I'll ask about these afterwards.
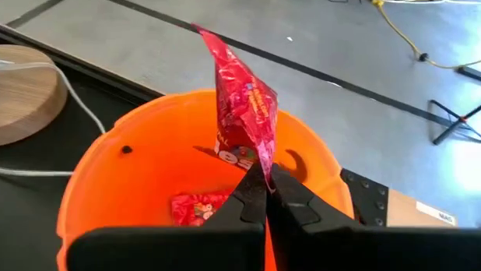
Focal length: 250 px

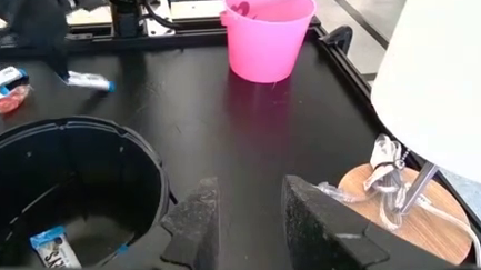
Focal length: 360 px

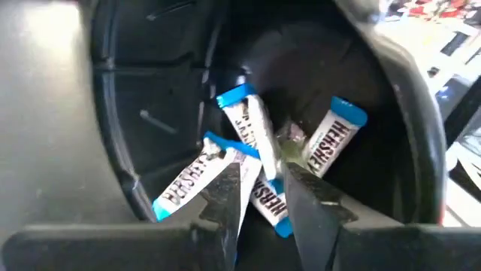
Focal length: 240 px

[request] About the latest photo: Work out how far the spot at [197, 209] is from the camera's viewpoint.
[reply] around 2.5 in
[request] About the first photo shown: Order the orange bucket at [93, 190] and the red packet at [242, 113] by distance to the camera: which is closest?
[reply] the red packet
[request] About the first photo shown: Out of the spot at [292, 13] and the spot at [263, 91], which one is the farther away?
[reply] the spot at [292, 13]
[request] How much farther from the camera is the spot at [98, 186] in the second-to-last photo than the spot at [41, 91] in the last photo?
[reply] 5.1 in
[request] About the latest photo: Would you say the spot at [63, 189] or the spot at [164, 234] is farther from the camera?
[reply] the spot at [63, 189]
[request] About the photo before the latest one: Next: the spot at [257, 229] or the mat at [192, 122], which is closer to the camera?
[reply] the spot at [257, 229]
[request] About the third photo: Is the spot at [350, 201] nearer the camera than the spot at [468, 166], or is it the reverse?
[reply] the spot at [350, 201]
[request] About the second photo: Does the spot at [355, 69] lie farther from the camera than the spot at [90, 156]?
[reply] yep
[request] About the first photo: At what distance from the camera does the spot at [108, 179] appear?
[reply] around 7.1 in
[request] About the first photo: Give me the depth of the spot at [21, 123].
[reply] around 11.1 in
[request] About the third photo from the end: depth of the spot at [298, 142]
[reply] around 8.4 in
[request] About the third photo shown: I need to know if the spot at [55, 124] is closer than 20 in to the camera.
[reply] yep
